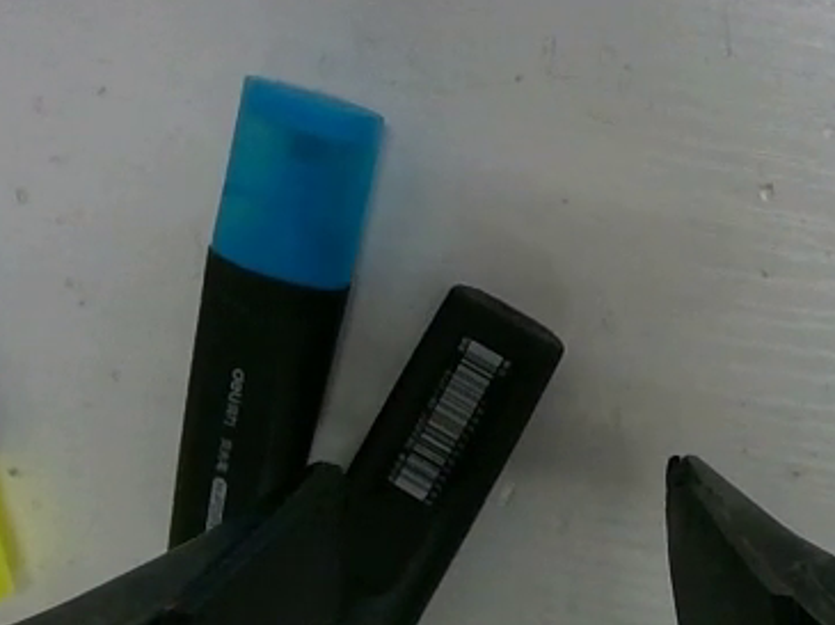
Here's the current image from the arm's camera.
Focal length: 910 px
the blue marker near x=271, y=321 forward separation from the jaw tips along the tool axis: 2.9cm
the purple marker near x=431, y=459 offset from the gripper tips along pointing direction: 1.2cm
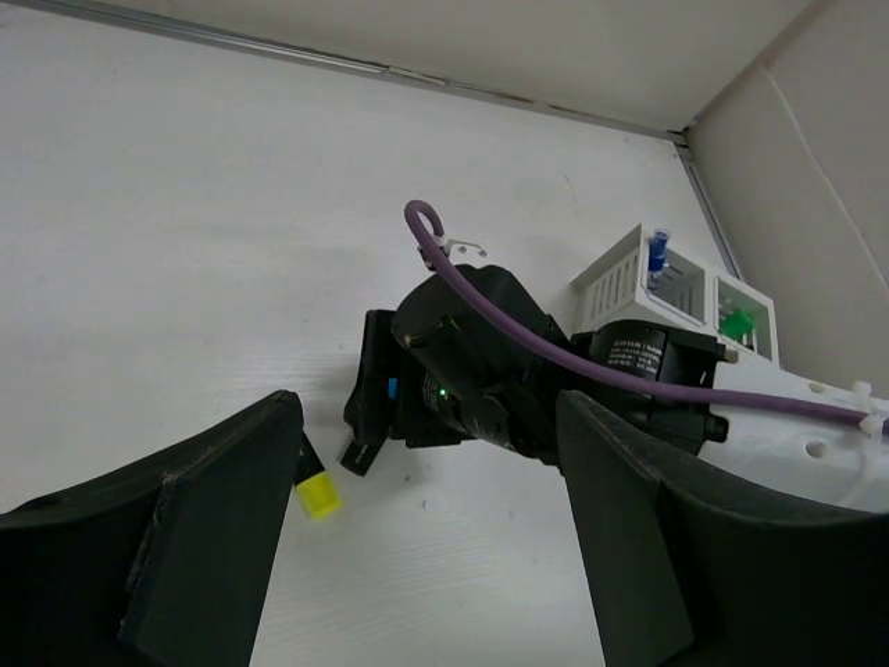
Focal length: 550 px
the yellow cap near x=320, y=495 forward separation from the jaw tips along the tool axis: 9.7cm
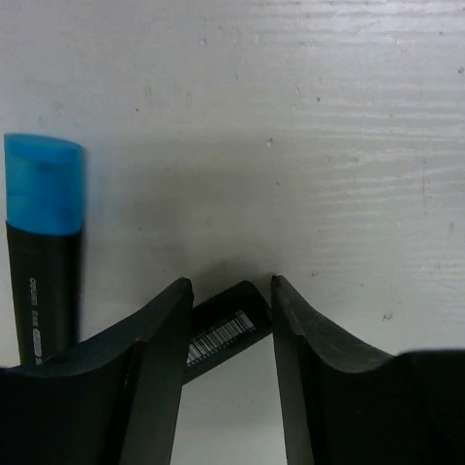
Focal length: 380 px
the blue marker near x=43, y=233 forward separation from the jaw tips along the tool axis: 0.6cm
